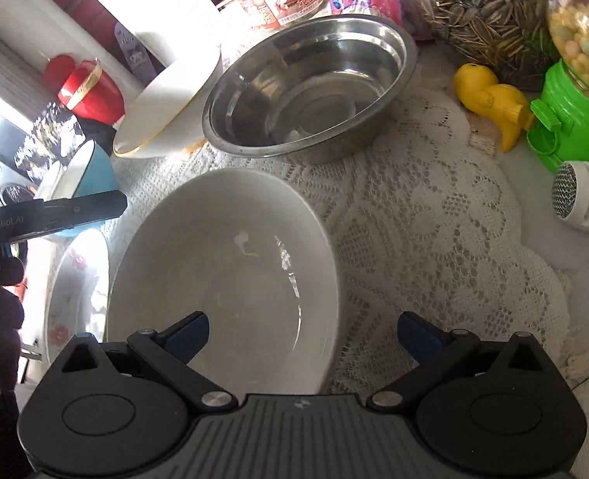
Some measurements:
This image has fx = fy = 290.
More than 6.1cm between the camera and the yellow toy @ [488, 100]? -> Yes
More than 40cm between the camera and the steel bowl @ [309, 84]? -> No
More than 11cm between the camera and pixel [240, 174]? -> Yes
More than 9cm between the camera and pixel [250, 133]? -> Yes
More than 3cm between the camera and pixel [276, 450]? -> Yes
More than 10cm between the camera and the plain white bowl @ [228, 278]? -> Yes
